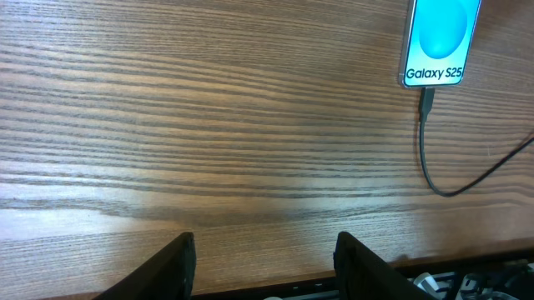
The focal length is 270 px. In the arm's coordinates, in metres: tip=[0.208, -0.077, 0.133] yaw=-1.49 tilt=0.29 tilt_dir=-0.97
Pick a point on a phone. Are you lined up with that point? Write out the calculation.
Phone: at (442, 19)
Spot straight below the gripper: (223, 137)
Gap right in the picture ≈ 0.198 m
Gap up in the picture ≈ 0.100 m
Picture right, in the arm's axes = (cos(yaw), sin(yaw)) = (cos(-1.49), sin(-1.49)) = (0.081, -0.997)
Picture up, in the arm's axes = (-sin(yaw), cos(yaw)) = (0.997, 0.081)
Move = gap right * picture right + gap up * picture up = 0.198 * (0.081, -0.997) + 0.100 * (0.997, 0.081) = (0.116, -0.189) m
New position = tip + move = (0.208, -0.077) + (0.116, -0.189) = (0.324, -0.266) m
Distance to move = sqrt(0.116^2 + (-0.189)^2) = 0.222 m
Lined up (within 0.02 m)? 0.222 >= 0.02, so no
